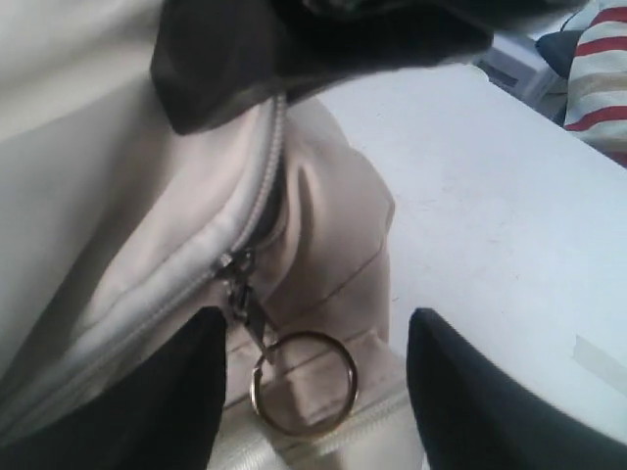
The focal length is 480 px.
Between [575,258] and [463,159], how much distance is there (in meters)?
0.11

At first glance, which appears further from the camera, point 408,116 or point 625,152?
point 625,152

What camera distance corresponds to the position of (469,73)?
1.574 feet

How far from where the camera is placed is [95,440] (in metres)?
0.07

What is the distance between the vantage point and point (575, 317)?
327 mm

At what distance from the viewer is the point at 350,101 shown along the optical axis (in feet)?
1.34

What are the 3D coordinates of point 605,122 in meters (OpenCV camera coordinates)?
(0.410, -0.126, 0.679)

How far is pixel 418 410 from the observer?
0.355 ft

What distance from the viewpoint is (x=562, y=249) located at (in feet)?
1.19

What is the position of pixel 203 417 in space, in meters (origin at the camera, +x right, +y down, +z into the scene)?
(-0.022, 0.041, 0.097)

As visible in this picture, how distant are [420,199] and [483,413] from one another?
0.964 feet

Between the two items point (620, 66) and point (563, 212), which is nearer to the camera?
point (563, 212)

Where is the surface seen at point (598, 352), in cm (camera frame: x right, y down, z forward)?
(18.5, 9.1, 31.5)

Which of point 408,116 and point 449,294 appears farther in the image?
point 408,116

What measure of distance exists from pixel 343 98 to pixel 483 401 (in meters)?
0.36

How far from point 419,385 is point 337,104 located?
0.32 meters

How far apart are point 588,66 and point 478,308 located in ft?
2.04

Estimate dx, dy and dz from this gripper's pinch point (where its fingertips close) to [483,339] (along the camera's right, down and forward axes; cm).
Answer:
(10.5, 4.7, 18.1)

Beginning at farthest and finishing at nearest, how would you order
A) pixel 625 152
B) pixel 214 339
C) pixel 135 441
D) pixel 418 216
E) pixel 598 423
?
pixel 625 152 → pixel 418 216 → pixel 598 423 → pixel 214 339 → pixel 135 441

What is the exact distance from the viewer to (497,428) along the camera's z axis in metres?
0.07

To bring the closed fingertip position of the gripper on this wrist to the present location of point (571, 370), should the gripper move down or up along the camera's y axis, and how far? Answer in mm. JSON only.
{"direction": "down", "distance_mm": 66}

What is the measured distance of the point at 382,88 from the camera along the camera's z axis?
43.1 cm

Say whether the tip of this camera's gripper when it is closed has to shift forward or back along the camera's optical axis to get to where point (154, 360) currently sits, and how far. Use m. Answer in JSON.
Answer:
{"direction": "back", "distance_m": 0.031}

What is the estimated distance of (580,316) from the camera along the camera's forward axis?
1.079 feet

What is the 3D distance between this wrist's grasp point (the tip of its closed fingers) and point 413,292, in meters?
0.20

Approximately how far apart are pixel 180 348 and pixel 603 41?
873mm

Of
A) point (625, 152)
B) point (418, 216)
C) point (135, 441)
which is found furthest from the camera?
point (625, 152)
